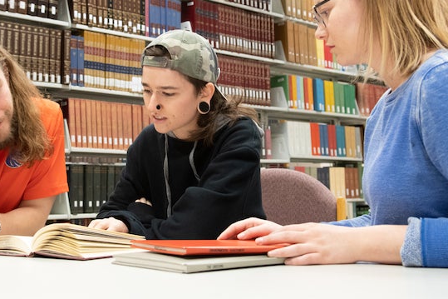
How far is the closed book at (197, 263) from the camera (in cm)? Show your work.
Endpoints: (113, 259), (283, 263)
Actual span ≈ 27.5 cm
Span in the image = √((283 - 113)² + (263 - 259)²) = 170 px
Focal length ≈ 600 px
Depth = focal length · actual span / span in the image = 600 · 27.5 / 170 = 97.1 cm
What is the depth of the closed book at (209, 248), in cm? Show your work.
Endpoints: (132, 245), (287, 245)
Actual span ≈ 25.7 cm
Span in the image = 287 - 132 = 155 px
Depth = focal length · actual span / span in the image = 600 · 25.7 / 155 = 99.5 cm
